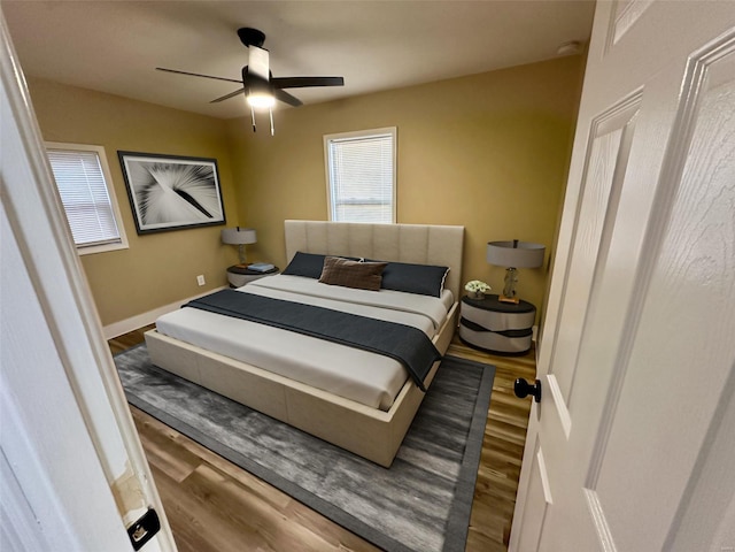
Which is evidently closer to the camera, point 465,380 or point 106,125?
point 465,380

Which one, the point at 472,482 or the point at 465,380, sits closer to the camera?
the point at 472,482

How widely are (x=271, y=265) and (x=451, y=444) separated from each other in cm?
334

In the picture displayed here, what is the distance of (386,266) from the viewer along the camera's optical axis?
3.17 meters

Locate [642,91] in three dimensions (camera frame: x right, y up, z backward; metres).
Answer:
(0.43, 0.29, -0.45)

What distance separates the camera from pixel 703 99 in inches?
12.5

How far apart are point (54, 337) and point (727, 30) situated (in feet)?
2.77

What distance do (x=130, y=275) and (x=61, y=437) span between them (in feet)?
12.2

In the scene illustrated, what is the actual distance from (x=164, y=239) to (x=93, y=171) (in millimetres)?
931

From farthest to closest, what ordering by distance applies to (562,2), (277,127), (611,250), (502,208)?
1. (277,127)
2. (502,208)
3. (562,2)
4. (611,250)

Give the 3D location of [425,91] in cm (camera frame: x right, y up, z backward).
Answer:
(58, 184, -291)

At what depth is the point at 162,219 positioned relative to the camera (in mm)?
3525

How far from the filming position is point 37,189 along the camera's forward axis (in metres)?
0.36

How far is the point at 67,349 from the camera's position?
399mm

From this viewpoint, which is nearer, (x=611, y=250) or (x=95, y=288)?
(x=611, y=250)

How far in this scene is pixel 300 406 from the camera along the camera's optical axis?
181 cm

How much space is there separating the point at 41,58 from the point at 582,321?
3.67m

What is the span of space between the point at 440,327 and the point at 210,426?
6.14 feet

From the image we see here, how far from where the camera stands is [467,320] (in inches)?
110

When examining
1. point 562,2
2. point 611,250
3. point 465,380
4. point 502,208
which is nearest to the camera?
point 611,250

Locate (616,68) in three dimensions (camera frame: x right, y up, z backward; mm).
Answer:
(481, 401, -565)

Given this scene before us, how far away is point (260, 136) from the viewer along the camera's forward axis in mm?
3920

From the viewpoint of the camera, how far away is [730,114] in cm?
28
